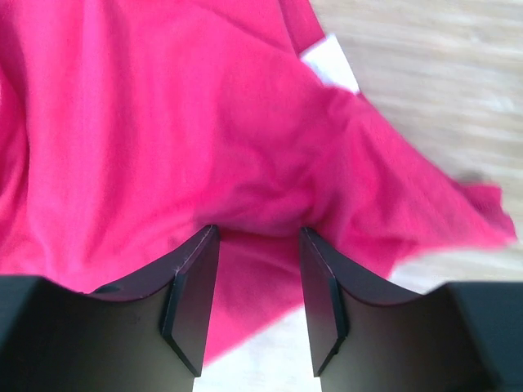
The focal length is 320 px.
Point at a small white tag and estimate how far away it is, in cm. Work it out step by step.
Pixel: (332, 64)
Endpoints: (318, 76), (347, 61)
Apparent size = √((347 − 318)² + (76 − 61)²) = 33 px
Physical size ≈ 1.5 cm
Depth = focal length × physical size ÷ apparent size = 320 × 1.5 ÷ 33 = 14.5 cm
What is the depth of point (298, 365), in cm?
17.3
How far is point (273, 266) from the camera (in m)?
0.16
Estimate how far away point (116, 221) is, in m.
0.16
